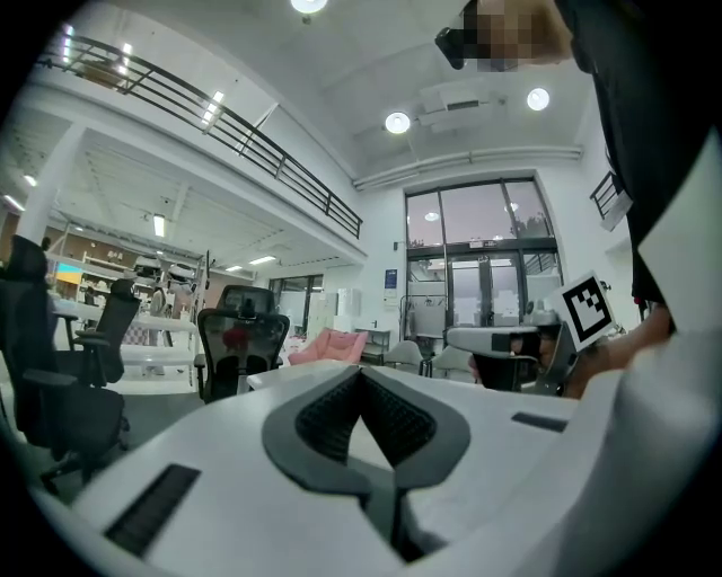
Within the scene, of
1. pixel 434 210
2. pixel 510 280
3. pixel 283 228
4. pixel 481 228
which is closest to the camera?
pixel 283 228

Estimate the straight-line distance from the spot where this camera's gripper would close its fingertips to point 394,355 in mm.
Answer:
2080

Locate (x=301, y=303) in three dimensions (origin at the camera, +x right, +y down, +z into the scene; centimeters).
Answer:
(-189.3, 60.7, 545.7)

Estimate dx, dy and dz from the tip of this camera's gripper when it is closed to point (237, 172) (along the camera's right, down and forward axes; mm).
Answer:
(-1551, -1486, 1549)

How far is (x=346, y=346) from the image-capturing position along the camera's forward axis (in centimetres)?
191.5

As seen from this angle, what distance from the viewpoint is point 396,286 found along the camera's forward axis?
12.701 feet

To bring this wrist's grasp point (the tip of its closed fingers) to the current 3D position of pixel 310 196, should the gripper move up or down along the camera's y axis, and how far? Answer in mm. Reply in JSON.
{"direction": "up", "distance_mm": 1828}

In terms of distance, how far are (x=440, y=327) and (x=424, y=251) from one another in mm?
1806

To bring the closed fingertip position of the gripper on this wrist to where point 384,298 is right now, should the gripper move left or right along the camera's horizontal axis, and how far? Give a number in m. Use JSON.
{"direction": "right", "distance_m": 0.583}

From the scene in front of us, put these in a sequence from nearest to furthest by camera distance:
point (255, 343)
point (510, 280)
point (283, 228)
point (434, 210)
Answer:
point (255, 343), point (283, 228), point (510, 280), point (434, 210)

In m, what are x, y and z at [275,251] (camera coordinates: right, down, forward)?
(-2.262, -0.916, 4.328)

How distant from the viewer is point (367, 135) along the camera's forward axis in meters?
3.666

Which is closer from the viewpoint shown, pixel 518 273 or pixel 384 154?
pixel 518 273

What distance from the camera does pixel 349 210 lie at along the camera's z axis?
160.94 inches

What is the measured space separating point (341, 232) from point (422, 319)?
2615 millimetres

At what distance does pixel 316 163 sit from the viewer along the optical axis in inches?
128.69

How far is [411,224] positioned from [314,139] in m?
3.219

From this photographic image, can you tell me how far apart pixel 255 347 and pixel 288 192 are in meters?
2.346

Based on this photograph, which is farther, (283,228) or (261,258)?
(261,258)

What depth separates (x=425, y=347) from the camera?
3.548 meters

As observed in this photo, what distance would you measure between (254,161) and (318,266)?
3396mm

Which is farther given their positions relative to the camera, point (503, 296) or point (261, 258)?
point (261, 258)

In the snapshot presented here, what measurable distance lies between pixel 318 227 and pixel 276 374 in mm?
2719

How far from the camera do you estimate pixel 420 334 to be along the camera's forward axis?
3.647 m

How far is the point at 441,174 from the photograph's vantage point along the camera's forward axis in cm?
370.4

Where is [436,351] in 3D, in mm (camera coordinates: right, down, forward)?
(1699, 1455, 3442)

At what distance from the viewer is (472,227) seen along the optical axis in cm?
350.6
